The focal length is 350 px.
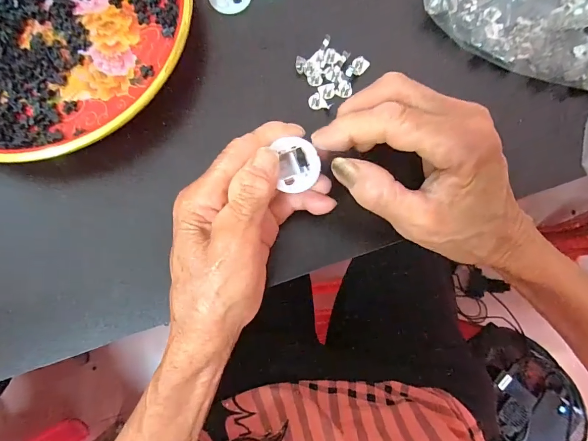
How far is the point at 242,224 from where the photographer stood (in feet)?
0.591

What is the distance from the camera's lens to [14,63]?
253mm

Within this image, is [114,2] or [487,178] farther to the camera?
[114,2]

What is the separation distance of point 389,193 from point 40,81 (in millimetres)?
256

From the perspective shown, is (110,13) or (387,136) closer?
(387,136)

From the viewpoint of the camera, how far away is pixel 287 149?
208 mm

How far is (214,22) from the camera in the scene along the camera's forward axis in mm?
286

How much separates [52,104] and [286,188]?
0.611 ft

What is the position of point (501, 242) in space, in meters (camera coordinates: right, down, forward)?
(0.114, 0.012, 0.195)

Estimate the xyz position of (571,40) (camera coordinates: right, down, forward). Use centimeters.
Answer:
(20.4, -13.3, 26.0)

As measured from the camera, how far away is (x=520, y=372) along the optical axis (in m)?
0.616

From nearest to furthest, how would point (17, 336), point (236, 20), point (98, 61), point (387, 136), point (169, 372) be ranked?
point (387, 136) < point (169, 372) < point (98, 61) < point (236, 20) < point (17, 336)

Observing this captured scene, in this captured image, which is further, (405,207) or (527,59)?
(527,59)

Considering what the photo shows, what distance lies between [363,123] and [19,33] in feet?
0.860

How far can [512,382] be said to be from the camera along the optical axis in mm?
595

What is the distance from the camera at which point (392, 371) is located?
0.496m

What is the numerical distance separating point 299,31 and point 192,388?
27.8 cm

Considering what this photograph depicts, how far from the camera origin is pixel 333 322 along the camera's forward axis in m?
0.508

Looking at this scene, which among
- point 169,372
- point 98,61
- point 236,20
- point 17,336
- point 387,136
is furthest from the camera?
point 17,336

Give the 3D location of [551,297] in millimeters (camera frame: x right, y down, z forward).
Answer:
(158, 47, 217)

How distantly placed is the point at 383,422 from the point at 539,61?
312mm

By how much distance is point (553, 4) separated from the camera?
0.903 ft

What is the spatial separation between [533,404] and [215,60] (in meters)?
0.710
